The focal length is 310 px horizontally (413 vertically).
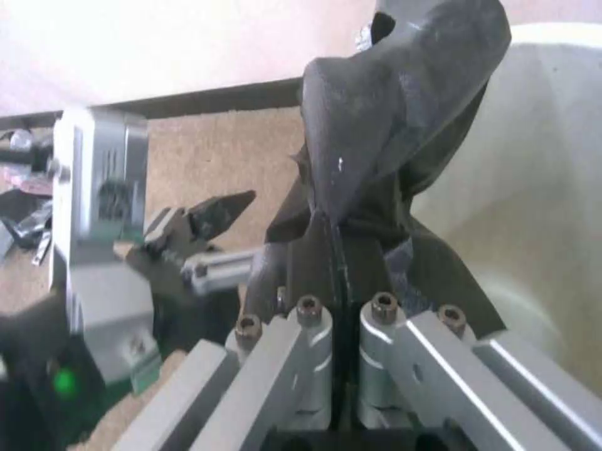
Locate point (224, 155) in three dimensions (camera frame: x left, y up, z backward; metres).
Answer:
(0.177, 0.120, -0.698)

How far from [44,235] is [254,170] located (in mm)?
652

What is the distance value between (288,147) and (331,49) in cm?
16.6

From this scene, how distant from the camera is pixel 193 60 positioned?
0.662 meters

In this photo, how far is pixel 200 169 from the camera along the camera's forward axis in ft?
2.337

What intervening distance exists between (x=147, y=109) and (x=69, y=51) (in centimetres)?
19.4

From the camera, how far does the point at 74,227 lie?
13.6cm

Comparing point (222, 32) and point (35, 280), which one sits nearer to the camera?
point (222, 32)

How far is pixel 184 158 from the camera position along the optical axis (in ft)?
2.451

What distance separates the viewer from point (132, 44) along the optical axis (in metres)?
0.673

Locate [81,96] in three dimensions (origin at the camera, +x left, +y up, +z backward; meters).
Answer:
(0.672, 0.293, -0.919)

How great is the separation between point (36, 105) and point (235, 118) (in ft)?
2.708

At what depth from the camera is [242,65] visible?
2.067 feet

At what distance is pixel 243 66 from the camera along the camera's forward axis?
0.632 metres

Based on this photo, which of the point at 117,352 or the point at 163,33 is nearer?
the point at 117,352

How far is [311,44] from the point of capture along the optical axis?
1.781ft

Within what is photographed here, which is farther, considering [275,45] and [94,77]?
[94,77]
